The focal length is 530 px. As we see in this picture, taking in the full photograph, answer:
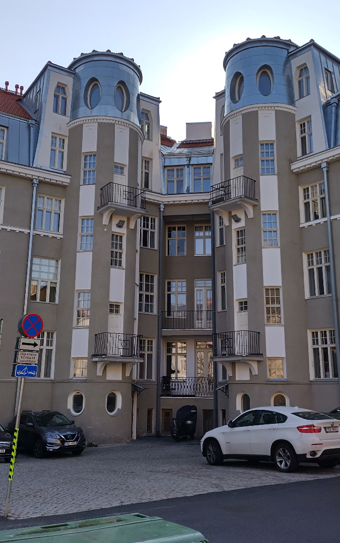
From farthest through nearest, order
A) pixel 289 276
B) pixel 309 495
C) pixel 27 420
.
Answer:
pixel 289 276, pixel 27 420, pixel 309 495

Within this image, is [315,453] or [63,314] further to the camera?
[63,314]

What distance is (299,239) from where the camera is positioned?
2442cm

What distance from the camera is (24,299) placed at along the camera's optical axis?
2417cm

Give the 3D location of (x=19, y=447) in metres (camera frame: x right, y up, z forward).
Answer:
(-5.66, -6.64, 19.91)

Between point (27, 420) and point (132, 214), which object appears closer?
point (27, 420)

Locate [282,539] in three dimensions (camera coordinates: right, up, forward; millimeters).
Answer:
(1476, -3509, 6926)

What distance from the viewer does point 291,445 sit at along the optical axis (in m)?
13.0

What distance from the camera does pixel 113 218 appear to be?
2567 centimetres

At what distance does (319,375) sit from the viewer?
22906 mm

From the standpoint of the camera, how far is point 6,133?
25594 mm

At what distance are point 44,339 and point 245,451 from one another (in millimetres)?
13265

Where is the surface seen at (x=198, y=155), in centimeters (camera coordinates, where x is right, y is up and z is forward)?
(168, 690, 3147)

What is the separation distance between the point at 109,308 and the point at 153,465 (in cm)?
1024

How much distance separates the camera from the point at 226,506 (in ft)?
29.8

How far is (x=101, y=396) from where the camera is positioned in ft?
77.6

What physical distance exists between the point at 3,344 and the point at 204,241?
12900 mm

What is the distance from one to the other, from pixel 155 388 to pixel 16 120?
15418 millimetres

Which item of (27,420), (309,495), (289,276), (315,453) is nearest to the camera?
(309,495)

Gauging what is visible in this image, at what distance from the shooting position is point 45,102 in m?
26.7

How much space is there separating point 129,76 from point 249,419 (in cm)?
1978

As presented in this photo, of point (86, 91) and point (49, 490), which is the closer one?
point (49, 490)

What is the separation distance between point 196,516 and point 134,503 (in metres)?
1.80
